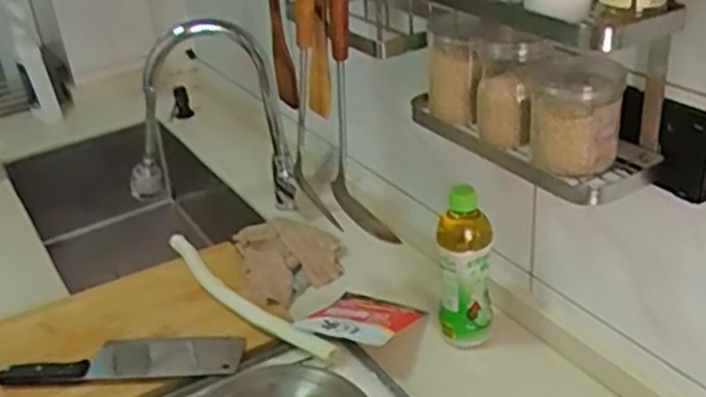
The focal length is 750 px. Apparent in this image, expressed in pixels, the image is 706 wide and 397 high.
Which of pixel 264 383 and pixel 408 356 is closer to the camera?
pixel 264 383

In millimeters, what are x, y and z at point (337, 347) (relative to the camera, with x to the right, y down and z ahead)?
(-19, 181, 922)

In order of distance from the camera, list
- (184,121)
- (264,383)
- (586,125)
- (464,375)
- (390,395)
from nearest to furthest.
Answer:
(586,125)
(264,383)
(390,395)
(464,375)
(184,121)

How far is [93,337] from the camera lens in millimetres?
1028

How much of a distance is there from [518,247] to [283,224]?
39.8 centimetres

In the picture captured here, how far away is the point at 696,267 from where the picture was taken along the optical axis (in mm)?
719

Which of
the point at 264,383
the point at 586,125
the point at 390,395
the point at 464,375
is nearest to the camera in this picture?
the point at 586,125

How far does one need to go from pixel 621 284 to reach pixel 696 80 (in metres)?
0.271

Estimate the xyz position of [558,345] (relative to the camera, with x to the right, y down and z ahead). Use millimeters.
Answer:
(251, 180, 920)

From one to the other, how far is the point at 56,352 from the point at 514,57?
721 millimetres

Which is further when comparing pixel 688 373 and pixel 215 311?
pixel 215 311

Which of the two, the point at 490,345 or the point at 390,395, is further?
the point at 490,345

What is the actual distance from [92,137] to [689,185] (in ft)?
4.358

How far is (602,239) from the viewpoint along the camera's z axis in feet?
2.741

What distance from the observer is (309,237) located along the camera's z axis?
44.41 inches

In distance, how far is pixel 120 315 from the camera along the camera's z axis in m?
1.027

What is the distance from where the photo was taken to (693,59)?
636 millimetres

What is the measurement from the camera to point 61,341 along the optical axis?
40.31 inches

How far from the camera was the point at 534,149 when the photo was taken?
0.709 m

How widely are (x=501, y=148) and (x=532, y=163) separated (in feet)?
0.180

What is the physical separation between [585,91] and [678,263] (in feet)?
0.696

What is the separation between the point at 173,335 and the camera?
100.6cm

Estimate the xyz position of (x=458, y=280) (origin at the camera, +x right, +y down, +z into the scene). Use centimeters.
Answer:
(12.5, 9.6, 88.8)
